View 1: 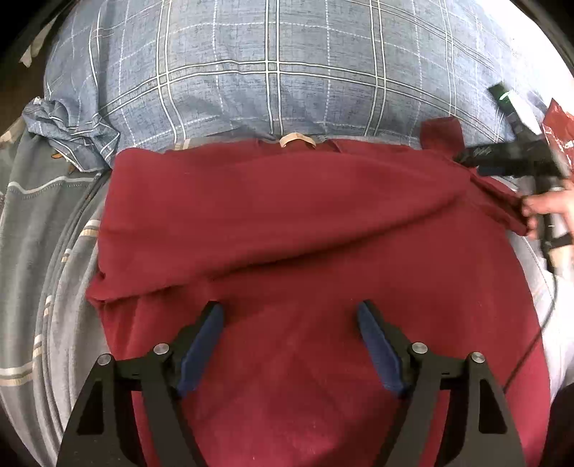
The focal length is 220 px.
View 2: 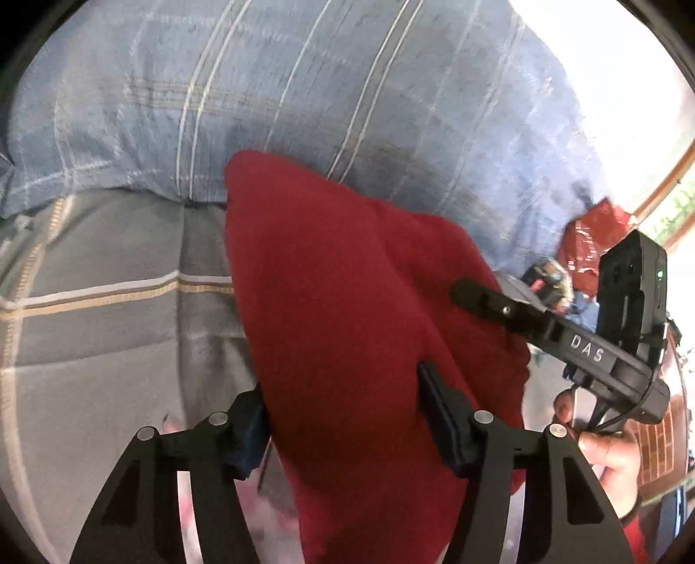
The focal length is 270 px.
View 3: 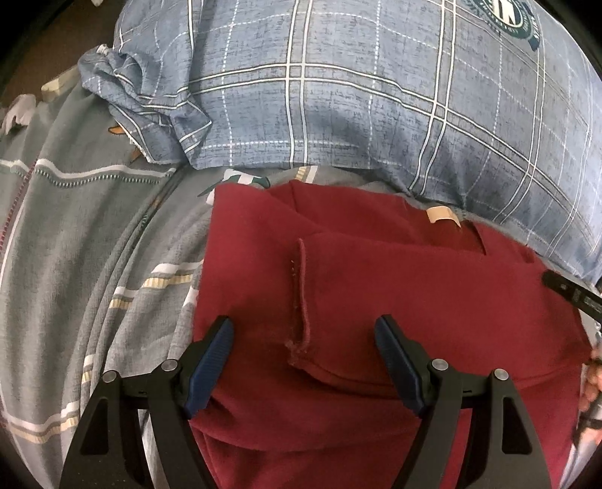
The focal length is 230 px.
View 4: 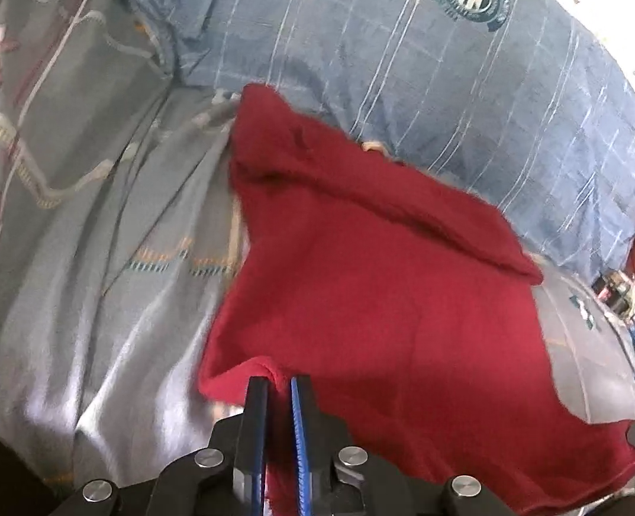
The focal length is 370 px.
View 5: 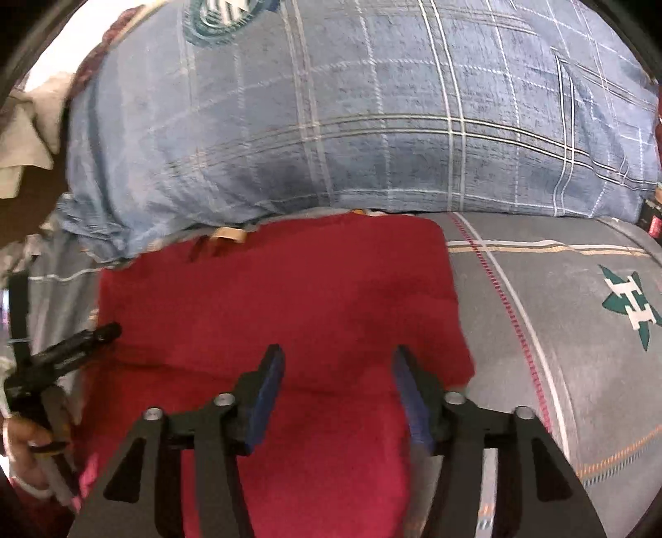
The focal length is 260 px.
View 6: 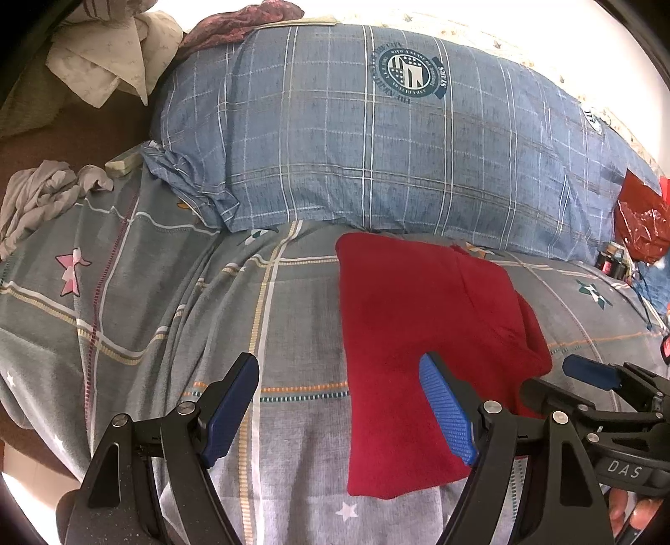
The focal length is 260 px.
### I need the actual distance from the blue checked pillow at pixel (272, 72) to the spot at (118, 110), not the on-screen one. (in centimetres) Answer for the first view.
I get 27 cm.

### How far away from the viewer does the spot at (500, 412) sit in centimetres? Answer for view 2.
The depth is 11 cm.

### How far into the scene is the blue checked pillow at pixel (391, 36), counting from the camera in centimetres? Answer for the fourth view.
The blue checked pillow at pixel (391, 36) sits about 44 cm away.

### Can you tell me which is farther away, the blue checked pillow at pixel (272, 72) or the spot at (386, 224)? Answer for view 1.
The blue checked pillow at pixel (272, 72), it's more distant.

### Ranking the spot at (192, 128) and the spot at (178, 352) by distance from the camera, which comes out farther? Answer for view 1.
Farther: the spot at (192, 128)

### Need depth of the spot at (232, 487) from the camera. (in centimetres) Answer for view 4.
7 cm or so.

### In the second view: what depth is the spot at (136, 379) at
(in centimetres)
Roughly 12 cm from the viewpoint.

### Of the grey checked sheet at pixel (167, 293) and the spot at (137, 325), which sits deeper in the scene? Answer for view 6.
It would be the grey checked sheet at pixel (167, 293).

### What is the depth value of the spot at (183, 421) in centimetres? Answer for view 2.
12 cm.

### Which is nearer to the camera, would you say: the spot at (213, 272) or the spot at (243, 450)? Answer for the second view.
The spot at (243, 450) is closest.

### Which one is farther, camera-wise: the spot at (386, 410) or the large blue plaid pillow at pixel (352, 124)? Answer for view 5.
My answer is the large blue plaid pillow at pixel (352, 124).

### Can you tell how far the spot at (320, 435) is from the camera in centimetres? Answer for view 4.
I'd say 8 cm.

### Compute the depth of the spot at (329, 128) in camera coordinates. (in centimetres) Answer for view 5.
Maybe 23 cm.

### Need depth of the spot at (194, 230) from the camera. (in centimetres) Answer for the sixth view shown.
Looks like 38 cm.

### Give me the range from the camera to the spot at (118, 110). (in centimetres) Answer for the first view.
Estimated at 25 cm.

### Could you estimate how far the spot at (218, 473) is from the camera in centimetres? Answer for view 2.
The spot at (218, 473) sits about 5 cm away.

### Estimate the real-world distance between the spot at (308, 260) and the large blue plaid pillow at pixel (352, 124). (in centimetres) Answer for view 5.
About 15 cm apart.

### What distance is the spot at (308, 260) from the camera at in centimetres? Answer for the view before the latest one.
Maybe 18 cm.

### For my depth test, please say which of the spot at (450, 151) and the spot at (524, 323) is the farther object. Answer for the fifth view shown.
The more distant is the spot at (450, 151).

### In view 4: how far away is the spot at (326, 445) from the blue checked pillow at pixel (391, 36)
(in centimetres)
Roughly 52 cm in a straight line.

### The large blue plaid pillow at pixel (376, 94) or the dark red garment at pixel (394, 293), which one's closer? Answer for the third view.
The closer one is the dark red garment.

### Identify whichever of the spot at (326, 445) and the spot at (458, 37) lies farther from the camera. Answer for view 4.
That's the spot at (458, 37).

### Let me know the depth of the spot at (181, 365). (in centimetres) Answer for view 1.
The spot at (181, 365) sits about 7 cm away.

